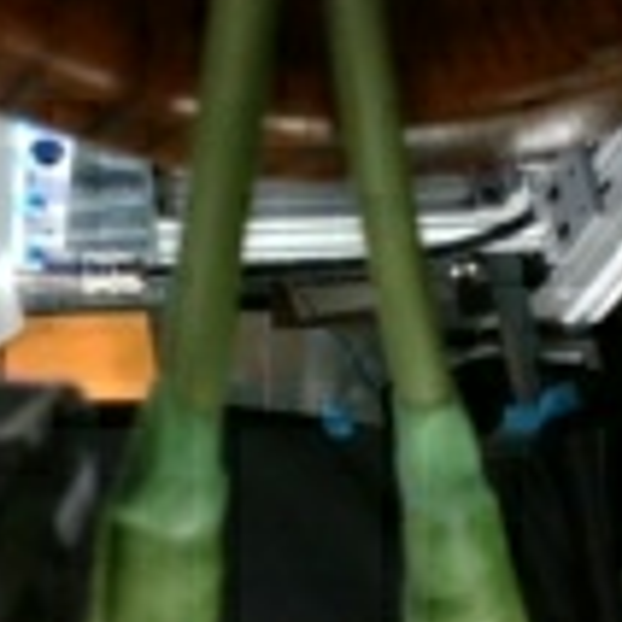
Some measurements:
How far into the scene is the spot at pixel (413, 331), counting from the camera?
2.7 in.
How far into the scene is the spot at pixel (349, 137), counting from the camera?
2.6 in.
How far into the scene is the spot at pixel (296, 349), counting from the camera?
88.6 in.
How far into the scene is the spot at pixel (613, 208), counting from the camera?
18.5 in.
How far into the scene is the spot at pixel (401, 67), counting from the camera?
2.8 in.
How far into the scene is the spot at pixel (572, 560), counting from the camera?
42.0 in.
